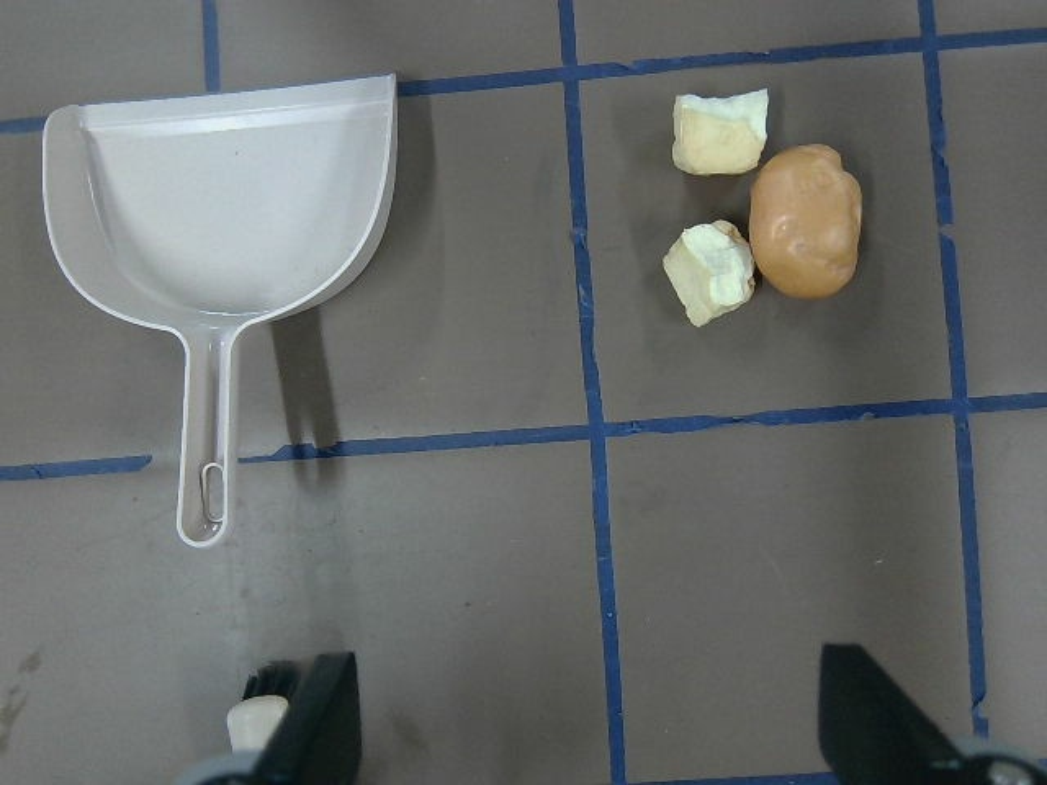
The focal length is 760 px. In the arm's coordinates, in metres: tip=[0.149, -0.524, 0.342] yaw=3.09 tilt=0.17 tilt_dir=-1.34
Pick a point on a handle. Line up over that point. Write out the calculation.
Handle: at (208, 412)
Where the gripper would land: (572, 513)
Offset right in the image ≈ -0.220 m
Offset up in the image ≈ 0.068 m
Image right, in the arm's axes = (cos(yaw), sin(yaw)) = (cos(3.09), sin(3.09)) = (-0.999, 0.052)
Image up, in the arm's axes = (-sin(yaw), cos(yaw)) = (-0.052, -0.999)
Move = offset right × image right + offset up × image up = -0.220 × (-0.999, 0.052) + 0.068 × (-0.052, -0.999) = (0.216, -0.079) m
Goal = tip + move = (0.149, -0.524) + (0.216, -0.079) = (0.365, -0.603) m
Distance to move = √(0.216² + (-0.079)²) = 0.230 m
Lined up already (within 0.02 m)? 0.230 ≥ 0.02, so no
